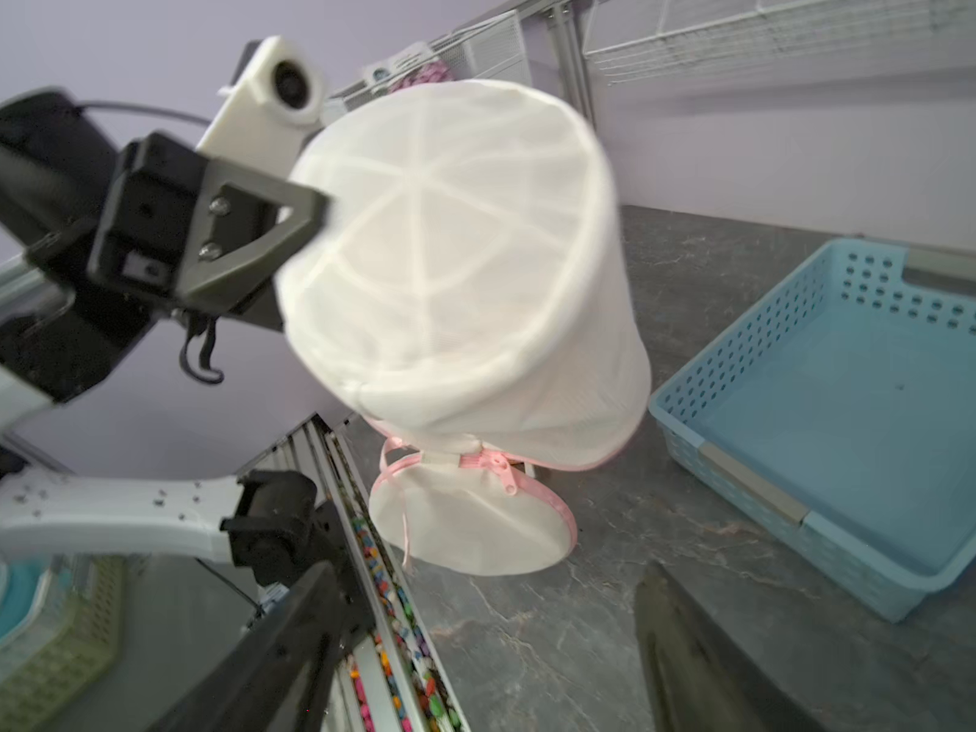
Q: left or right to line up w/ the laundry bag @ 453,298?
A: Left, as far as I can tell.
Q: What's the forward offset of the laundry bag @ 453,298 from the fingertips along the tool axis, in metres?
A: Approximately 0.062 metres.
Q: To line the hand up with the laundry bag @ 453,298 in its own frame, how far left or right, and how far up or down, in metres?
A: The gripper should go 0.010 metres to the left and 0.045 metres up.
